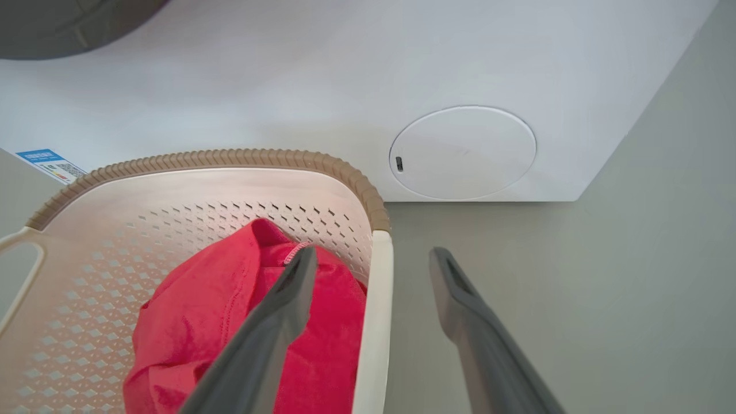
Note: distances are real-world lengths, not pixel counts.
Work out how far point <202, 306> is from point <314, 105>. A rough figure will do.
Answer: 18 cm
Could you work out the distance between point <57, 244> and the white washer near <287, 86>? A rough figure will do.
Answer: 22 cm
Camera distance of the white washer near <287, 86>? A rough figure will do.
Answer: 23 cm
